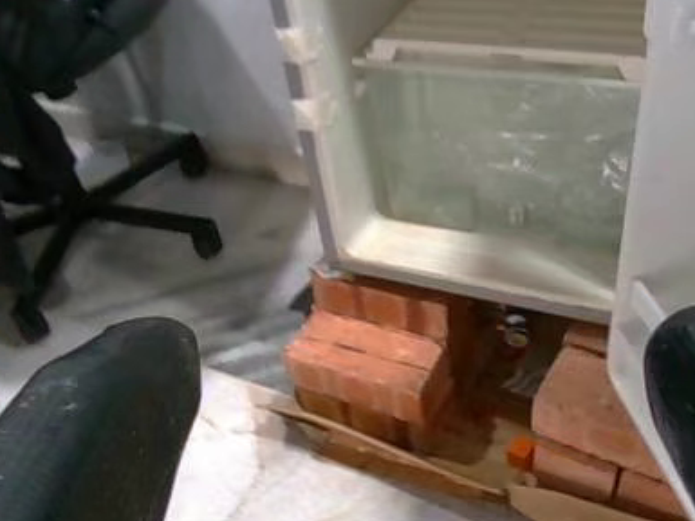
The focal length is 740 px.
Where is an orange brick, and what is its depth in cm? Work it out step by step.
Location: (574, 473)
Opposite edges: (534, 462), (616, 484)
Apparent span = √((616 − 534)² + (484 − 462)²) = 85 px
Actual span ≈ 9.3 cm
Distance = focal length × actual span ÷ apparent span = 740 × 9.3 ÷ 85 = 81.0 cm
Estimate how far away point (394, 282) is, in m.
0.98
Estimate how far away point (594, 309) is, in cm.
83.8
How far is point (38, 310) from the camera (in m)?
1.27
